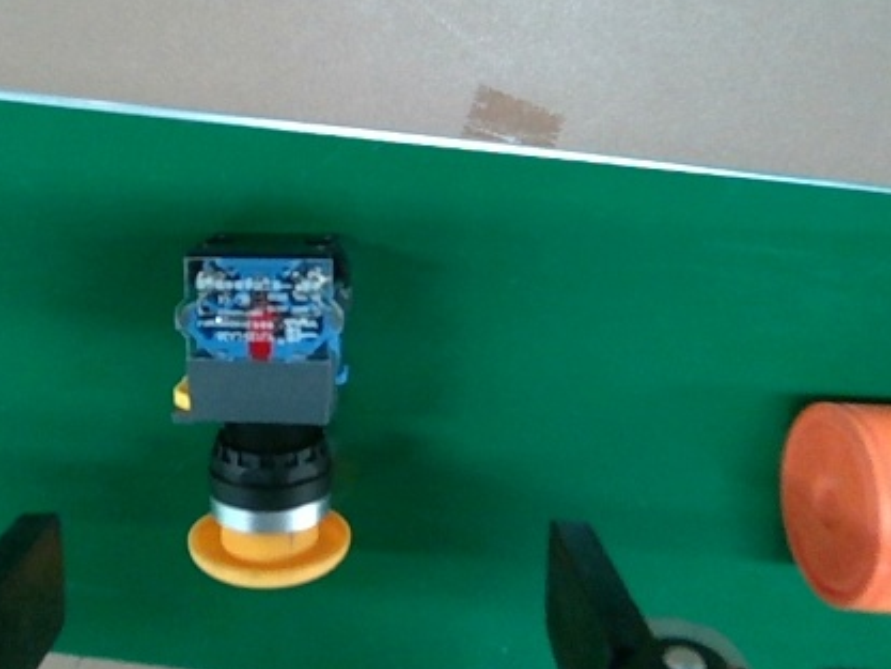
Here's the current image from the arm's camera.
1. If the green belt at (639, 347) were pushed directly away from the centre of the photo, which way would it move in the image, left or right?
Right
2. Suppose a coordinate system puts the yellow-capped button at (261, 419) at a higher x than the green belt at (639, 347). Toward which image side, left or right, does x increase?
Left
